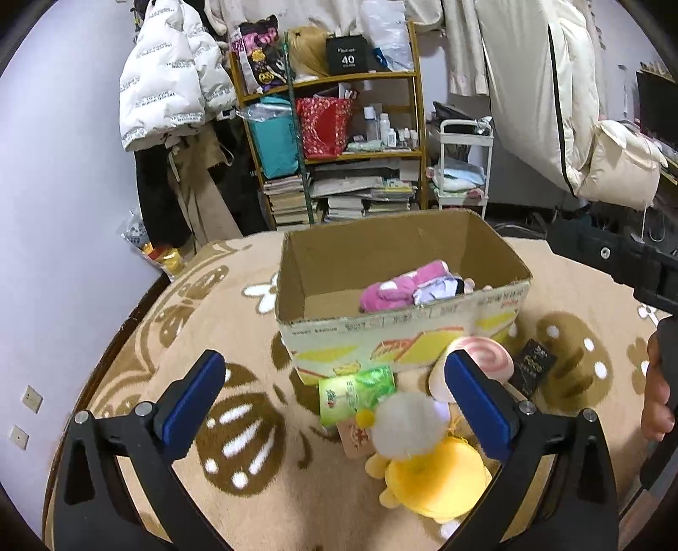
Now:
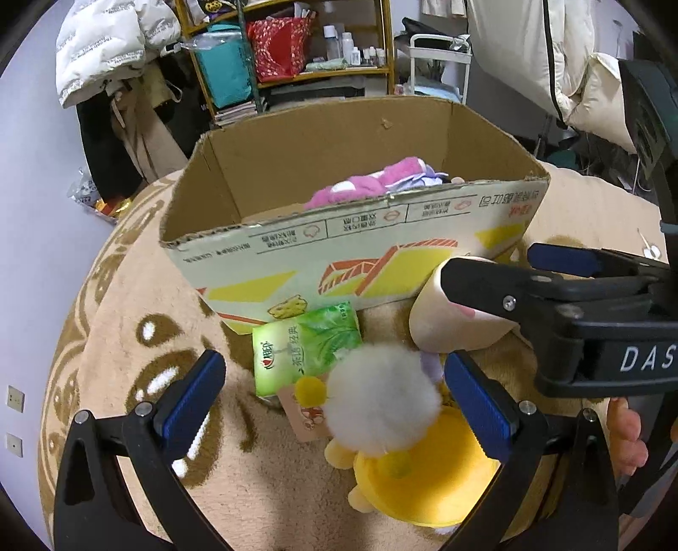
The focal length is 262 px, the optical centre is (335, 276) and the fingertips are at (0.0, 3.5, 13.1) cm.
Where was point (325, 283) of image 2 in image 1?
[375, 353]
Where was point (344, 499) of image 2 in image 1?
[375, 501]
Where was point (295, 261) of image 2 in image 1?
[360, 339]
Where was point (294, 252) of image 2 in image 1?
[361, 334]
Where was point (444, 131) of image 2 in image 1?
[464, 235]
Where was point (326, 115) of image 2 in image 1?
[377, 226]
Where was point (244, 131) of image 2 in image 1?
[317, 235]
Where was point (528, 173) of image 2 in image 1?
[514, 278]
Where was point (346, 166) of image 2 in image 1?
[389, 263]
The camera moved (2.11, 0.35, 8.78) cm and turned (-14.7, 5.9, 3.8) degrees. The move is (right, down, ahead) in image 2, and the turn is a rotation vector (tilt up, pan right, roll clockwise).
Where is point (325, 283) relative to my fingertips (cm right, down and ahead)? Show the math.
In image 1: (375, 353)
Lens distortion: too large to triangulate
Depth ≈ 15.9 cm
Right of the camera = (x − centre x) × depth / focal length = (325 − 335) × 15.9 / 262 = -0.6 cm
Down from the camera = (y − centre y) × depth / focal length = (283 − 276) × 15.9 / 262 = 0.4 cm
From the fingertips = (right, down, depth) − fingertips = (-0.6, 0.4, 15.9) − (0.0, 3.5, 13.1) = (-0.6, -3.1, 2.8) cm
Between the fingers? no
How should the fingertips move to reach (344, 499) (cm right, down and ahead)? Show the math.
In image 1: (375, 501)
Lens distortion: too large to triangulate
Depth ≈ 12.9 cm
Right of the camera ≈ 0.6 cm
Down from the camera ≈ 15.0 cm
From the fingertips = (right, down, depth) − fingertips = (0.6, 15.0, 12.9) − (0.0, 3.5, 13.1) = (0.6, 11.5, -0.2) cm
Between the fingers? no
